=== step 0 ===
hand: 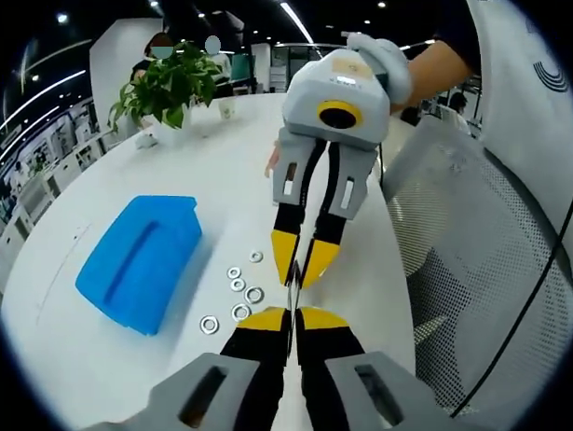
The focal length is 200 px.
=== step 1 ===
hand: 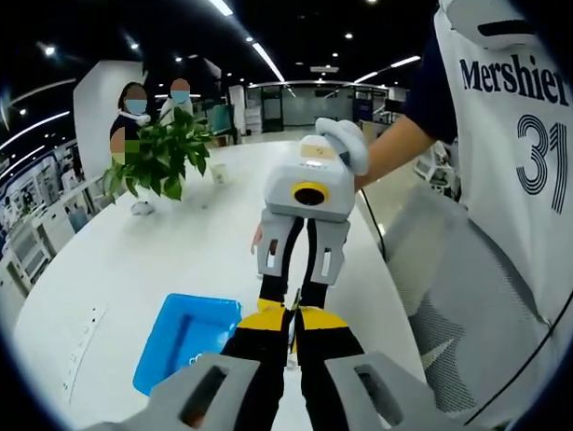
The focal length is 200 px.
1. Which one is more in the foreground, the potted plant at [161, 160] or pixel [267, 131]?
potted plant at [161, 160]
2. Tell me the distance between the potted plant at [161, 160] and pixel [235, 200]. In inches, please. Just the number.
11.2
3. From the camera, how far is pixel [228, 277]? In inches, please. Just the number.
13.6
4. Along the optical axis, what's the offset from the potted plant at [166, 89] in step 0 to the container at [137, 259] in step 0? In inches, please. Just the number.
-5.8
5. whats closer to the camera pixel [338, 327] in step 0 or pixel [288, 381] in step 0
pixel [338, 327] in step 0
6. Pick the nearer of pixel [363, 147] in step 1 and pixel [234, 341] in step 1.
pixel [234, 341] in step 1
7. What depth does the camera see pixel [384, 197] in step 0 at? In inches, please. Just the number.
12.5
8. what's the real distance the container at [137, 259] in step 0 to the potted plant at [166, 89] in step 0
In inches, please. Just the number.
16.6
